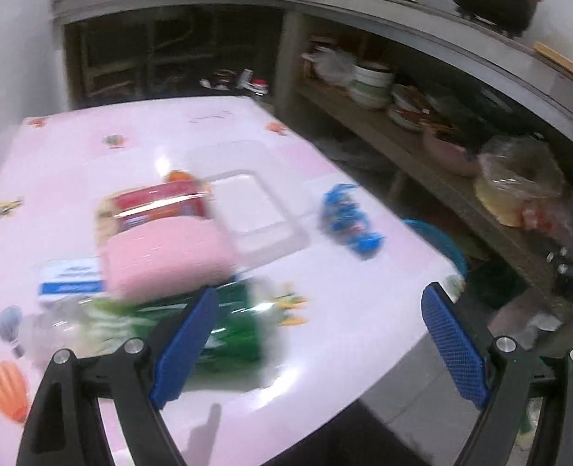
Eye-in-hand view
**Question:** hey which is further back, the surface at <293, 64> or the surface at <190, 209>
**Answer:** the surface at <293, 64>

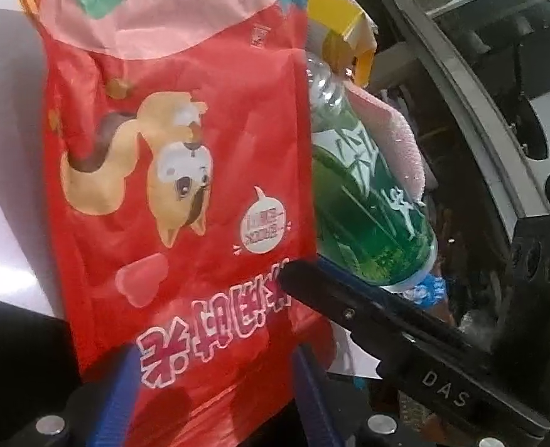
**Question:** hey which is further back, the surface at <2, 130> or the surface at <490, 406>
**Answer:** the surface at <490, 406>

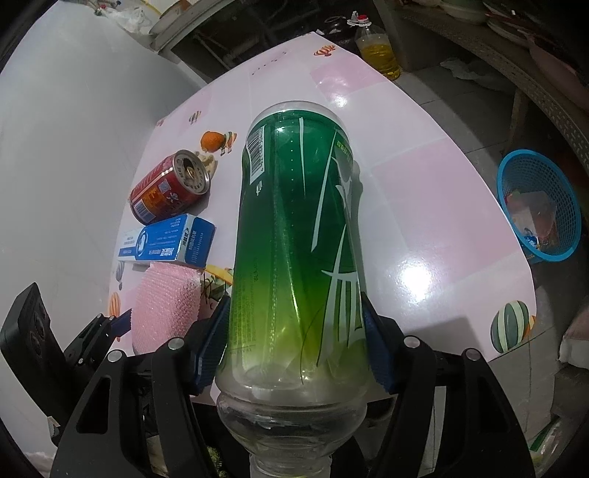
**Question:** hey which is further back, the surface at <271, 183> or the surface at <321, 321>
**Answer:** the surface at <271, 183>

